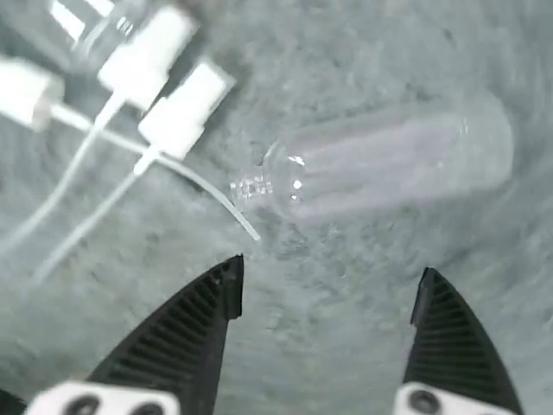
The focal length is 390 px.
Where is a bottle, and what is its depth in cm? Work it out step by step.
Position in the image: (400, 156)
Endpoints: (231, 190), (512, 134)
Span in pixels = sqrt((512 - 231)^2 + (190 - 134)^2) = 287 px
Real span ≈ 13.5 cm
Distance from the camera = focal length * real span / span in pixels = 390 * 13.5 / 287 = 18.3 cm
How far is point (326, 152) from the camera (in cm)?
18.7
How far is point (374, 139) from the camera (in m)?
0.19
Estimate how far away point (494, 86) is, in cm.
17.8
